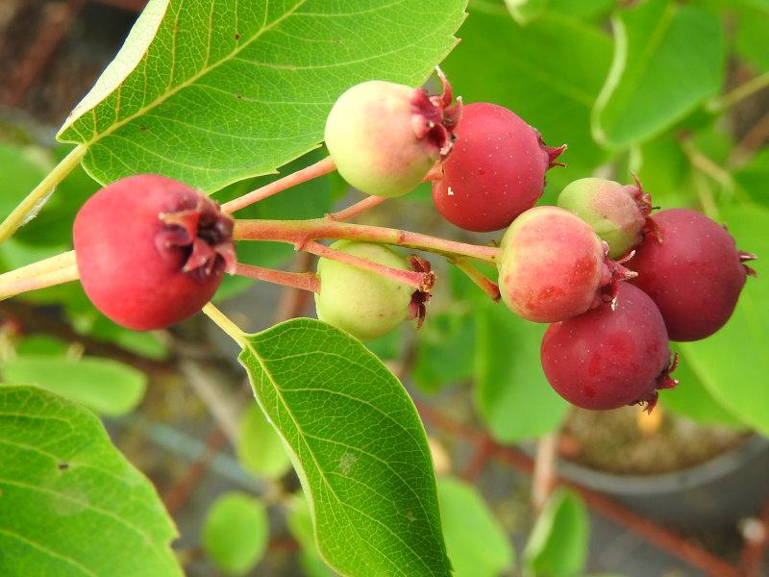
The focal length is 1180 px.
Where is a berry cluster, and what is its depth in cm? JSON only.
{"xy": [473, 190], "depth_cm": 8.0}
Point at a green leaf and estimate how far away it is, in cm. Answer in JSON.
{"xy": [513, 377], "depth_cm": 14.7}
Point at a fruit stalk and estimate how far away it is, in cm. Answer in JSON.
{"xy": [354, 234], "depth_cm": 8.2}
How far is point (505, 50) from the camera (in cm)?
13.1
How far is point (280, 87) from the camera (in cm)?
8.9
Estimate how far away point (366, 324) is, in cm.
8.3
